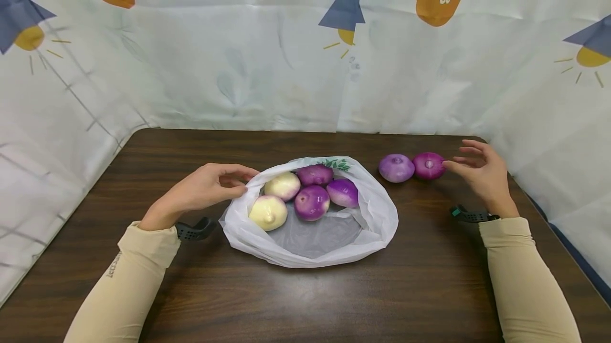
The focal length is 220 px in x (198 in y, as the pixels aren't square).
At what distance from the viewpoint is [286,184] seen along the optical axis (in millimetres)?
453

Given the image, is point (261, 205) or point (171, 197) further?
point (261, 205)

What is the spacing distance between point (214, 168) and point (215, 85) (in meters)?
0.266

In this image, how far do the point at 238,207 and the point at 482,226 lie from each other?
445 millimetres

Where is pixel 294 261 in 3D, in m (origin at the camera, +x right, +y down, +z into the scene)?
(-0.031, 0.156, 0.347)

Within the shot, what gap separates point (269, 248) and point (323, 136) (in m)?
0.399

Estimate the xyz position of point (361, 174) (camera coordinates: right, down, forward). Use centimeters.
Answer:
(9.4, 0.5, 44.3)

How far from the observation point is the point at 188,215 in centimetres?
44.1

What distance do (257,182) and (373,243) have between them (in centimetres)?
23.8

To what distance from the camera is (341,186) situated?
1.428 ft

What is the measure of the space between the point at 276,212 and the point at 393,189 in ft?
0.974

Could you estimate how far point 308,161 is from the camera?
43.8cm

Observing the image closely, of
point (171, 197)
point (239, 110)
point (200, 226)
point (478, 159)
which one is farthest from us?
point (239, 110)

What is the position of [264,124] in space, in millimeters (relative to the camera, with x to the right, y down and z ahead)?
(-140, -147, 622)

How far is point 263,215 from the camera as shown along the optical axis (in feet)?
1.294

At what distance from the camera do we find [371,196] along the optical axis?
419mm

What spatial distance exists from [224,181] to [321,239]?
22.1cm

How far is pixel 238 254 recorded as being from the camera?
41.4 centimetres

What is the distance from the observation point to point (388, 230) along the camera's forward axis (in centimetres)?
38.2

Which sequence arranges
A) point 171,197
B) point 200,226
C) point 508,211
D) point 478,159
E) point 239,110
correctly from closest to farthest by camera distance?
point 171,197 → point 200,226 → point 508,211 → point 478,159 → point 239,110

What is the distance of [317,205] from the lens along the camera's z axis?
1.393 ft

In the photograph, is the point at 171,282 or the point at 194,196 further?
the point at 171,282

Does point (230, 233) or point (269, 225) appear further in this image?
point (269, 225)
